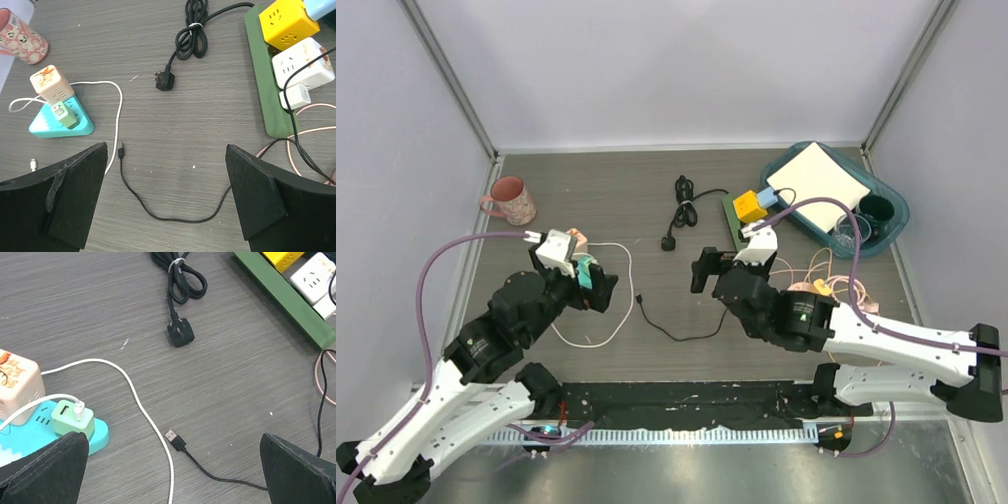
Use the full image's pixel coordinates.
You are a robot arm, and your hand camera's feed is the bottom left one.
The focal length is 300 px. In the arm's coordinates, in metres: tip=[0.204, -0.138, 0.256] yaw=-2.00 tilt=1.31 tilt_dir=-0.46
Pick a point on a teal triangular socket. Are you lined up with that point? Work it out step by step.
Teal triangular socket: pixel (96, 439)
Spot straight below the gripper: (150, 500)
Offset right in the picture: about -0.068 m
Offset up in the picture: about 0.064 m
Picture right, in the arm's axes = (cos(yaw), sin(yaw)) = (cos(-2.00), sin(-2.00)) = (-0.416, -0.909)
Picture up, in the arm's axes = (-sin(yaw), cos(yaw)) = (0.909, -0.416)
Move = offset right * picture right + offset up * picture up = -0.068 * (-0.416, -0.909) + 0.064 * (0.909, -0.416) = (0.086, 0.035) m
Goal = tip + move = (0.204, -0.138) + (0.086, 0.035) = (0.290, -0.103) m
Length of the move = sqrt(0.086^2 + 0.035^2) = 0.093 m
Lined up (within 0.02 m)? 0.093 >= 0.02, so no
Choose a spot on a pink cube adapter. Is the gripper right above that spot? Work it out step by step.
Pink cube adapter: pixel (3, 383)
Spot straight below the gripper: (150, 500)
Offset right in the picture: about -0.158 m
Offset up in the picture: about 0.102 m
Picture right, in the arm's axes = (cos(yaw), sin(yaw)) = (cos(-2.00), sin(-2.00)) = (-0.416, -0.909)
Picture up, in the arm's axes = (-sin(yaw), cos(yaw)) = (0.909, -0.416)
Move = offset right * picture right + offset up * picture up = -0.158 * (-0.416, -0.909) + 0.102 * (0.909, -0.416) = (0.158, 0.101) m
Goal = tip + move = (0.204, -0.138) + (0.158, 0.101) = (0.362, -0.037) m
Length of the move = sqrt(0.158^2 + 0.101^2) = 0.188 m
Lined up (within 0.02 m)? 0.188 >= 0.02, so no
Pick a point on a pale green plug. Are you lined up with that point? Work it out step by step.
Pale green plug: pixel (72, 419)
Spot straight below the gripper: (150, 500)
Offset right in the picture: about -0.087 m
Offset up in the picture: about 0.070 m
Picture right, in the arm's axes = (cos(yaw), sin(yaw)) = (cos(-2.00), sin(-2.00)) = (-0.416, -0.909)
Picture up, in the arm's axes = (-sin(yaw), cos(yaw)) = (0.909, -0.416)
Move = offset right * picture right + offset up * picture up = -0.087 * (-0.416, -0.909) + 0.070 * (0.909, -0.416) = (0.100, 0.050) m
Goal = tip + move = (0.204, -0.138) + (0.100, 0.050) = (0.304, -0.088) m
Length of the move = sqrt(0.100^2 + 0.050^2) = 0.112 m
Lined up (within 0.02 m)? 0.112 >= 0.02, so no
